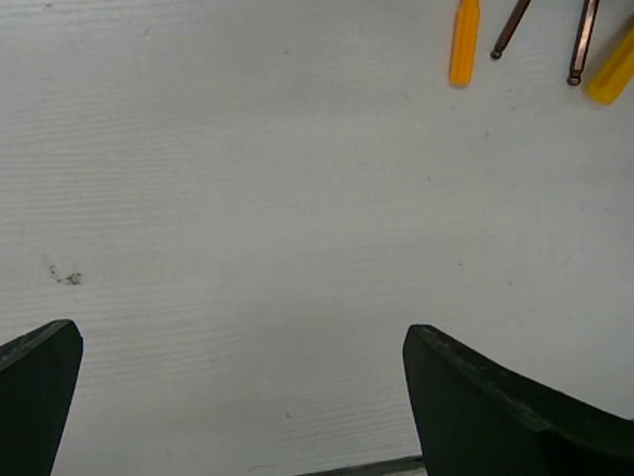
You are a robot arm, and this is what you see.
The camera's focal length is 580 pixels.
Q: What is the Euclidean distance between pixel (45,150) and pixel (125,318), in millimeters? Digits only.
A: 93
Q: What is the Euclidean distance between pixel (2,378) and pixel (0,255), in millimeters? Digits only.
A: 199
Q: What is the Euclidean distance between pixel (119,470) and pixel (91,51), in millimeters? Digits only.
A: 224
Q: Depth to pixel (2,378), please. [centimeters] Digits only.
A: 10.0
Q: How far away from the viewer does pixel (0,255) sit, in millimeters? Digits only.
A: 273
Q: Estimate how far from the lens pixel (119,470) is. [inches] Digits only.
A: 12.3
